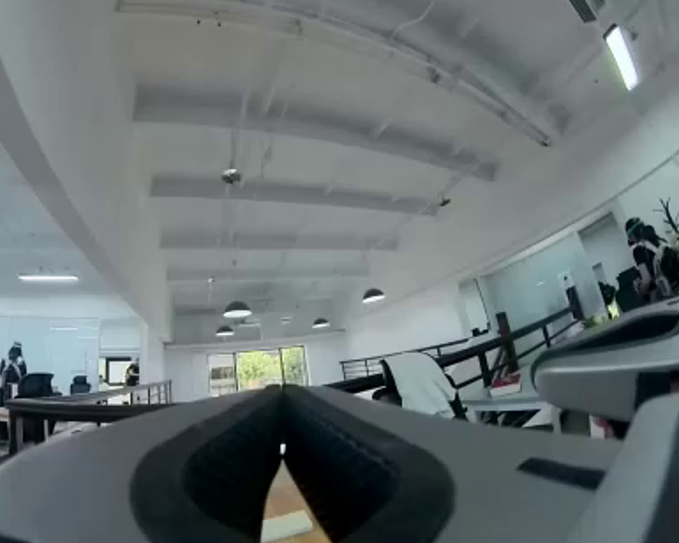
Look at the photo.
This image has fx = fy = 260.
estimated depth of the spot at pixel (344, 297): 6.97 m
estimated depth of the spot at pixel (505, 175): 4.66 m
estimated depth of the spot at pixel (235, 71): 1.92 m
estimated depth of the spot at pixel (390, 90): 2.58 m
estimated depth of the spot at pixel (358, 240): 6.09 m
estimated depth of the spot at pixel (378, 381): 1.49 m
